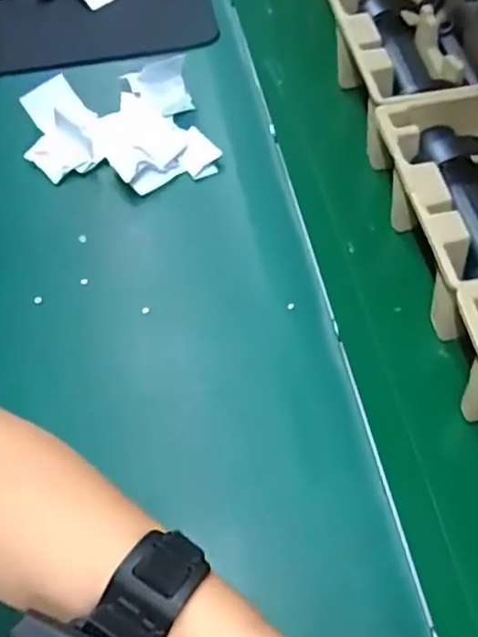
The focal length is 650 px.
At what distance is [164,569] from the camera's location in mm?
294

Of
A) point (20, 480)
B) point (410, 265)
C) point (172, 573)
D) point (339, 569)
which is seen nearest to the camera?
point (172, 573)

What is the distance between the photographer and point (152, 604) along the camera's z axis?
0.290 meters

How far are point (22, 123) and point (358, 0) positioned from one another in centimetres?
41.1

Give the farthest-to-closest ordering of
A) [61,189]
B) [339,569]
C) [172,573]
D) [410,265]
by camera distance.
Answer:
[61,189] → [410,265] → [339,569] → [172,573]

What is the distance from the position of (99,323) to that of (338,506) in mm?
292

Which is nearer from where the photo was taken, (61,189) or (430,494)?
(430,494)

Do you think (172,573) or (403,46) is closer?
(172,573)

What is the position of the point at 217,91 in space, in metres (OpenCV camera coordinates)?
(-0.024, -0.277, 0.801)

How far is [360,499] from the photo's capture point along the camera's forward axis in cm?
60.0

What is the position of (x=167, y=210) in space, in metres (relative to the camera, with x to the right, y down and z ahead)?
(-0.075, -0.117, 0.712)

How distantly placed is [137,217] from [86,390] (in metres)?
0.193

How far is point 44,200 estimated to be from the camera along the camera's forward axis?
0.729m

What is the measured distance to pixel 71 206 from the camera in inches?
28.35

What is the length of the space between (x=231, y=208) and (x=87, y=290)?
18.0cm

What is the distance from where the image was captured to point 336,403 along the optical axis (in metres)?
0.615

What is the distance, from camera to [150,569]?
29.2 cm

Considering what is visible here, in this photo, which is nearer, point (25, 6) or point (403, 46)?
point (403, 46)

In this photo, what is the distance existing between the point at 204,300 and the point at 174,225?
104 millimetres

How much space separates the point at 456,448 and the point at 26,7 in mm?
820

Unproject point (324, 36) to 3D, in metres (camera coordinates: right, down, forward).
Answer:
(0.113, -0.368, 0.842)

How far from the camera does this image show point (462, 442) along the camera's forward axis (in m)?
0.566

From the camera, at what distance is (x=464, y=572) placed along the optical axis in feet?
1.823
